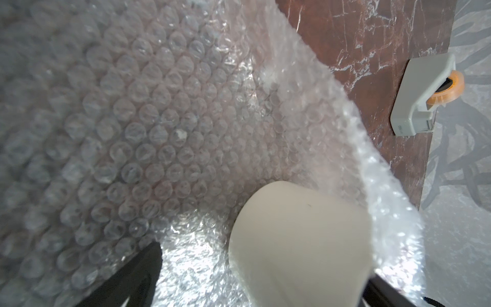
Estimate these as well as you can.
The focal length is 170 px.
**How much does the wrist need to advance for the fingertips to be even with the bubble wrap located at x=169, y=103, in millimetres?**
Roughly 34 millimetres.

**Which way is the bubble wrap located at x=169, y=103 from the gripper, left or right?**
The bubble wrap located at x=169, y=103? left.

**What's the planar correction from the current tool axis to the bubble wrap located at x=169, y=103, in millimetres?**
Go 41 millimetres to the left and 67 millimetres up.

